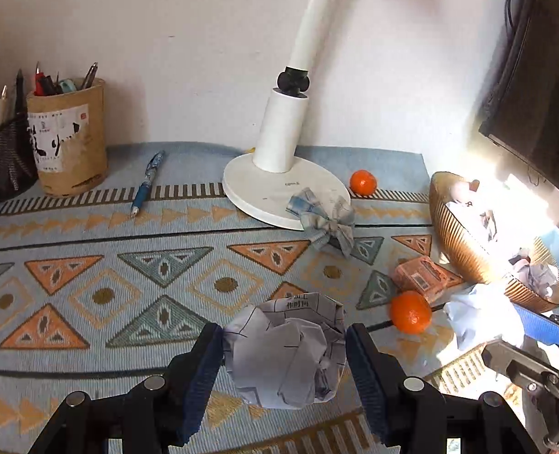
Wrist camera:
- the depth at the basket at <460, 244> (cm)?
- about 26.0 centimeters
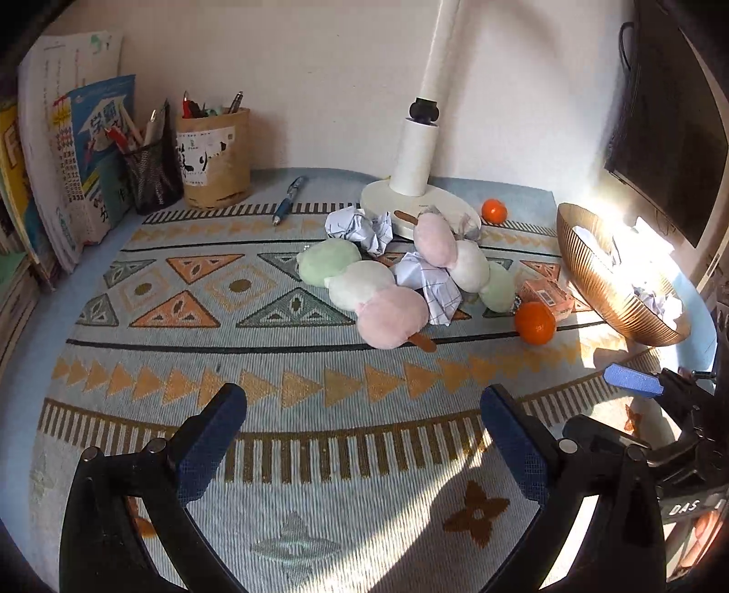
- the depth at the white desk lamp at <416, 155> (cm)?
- about 30.9 centimeters
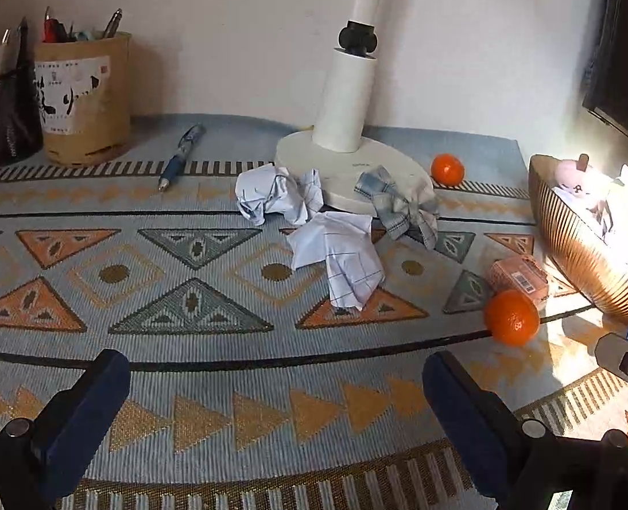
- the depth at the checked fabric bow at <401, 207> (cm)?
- about 26.7 centimeters
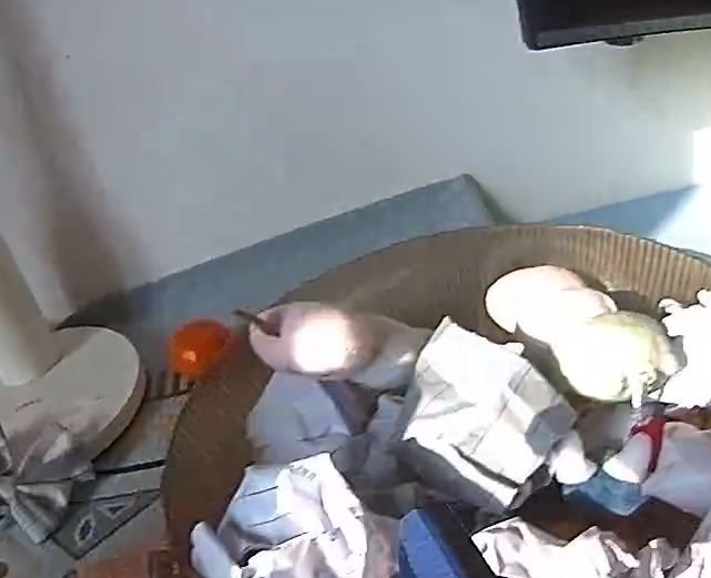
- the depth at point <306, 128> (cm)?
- about 46.1 centimeters
